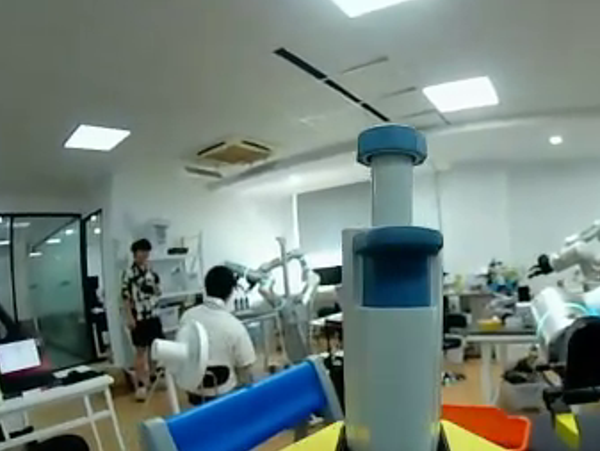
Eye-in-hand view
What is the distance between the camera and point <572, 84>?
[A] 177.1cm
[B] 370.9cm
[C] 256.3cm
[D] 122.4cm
[C]
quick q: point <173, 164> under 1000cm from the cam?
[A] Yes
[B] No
[A]
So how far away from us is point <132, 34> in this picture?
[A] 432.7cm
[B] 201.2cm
[B]
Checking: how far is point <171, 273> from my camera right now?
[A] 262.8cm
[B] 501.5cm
[B]
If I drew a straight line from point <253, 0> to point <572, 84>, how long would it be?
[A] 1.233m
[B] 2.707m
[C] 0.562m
[B]
